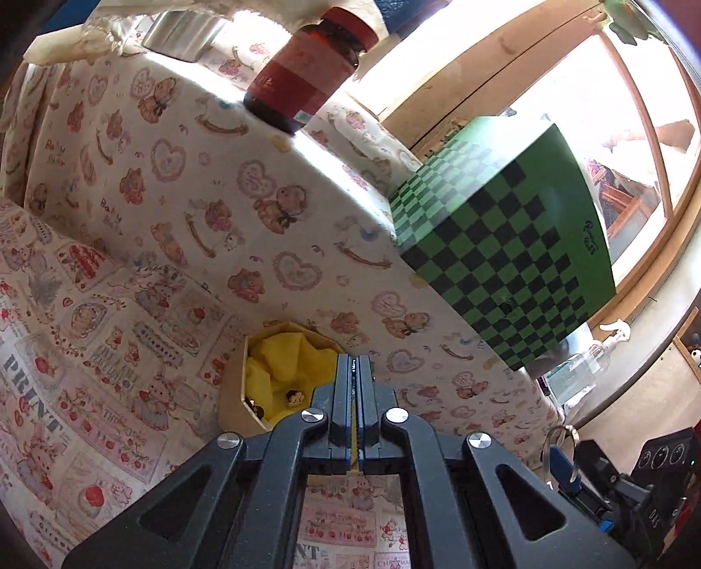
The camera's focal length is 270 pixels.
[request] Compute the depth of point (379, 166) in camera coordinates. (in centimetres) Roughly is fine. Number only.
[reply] 25
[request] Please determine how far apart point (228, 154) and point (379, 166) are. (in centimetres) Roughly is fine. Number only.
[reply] 15
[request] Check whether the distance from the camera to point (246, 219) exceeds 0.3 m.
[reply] nope
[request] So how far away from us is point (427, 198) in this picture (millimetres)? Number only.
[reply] 181
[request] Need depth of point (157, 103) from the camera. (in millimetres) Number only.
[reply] 118
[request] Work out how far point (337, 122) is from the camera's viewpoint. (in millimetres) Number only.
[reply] 221
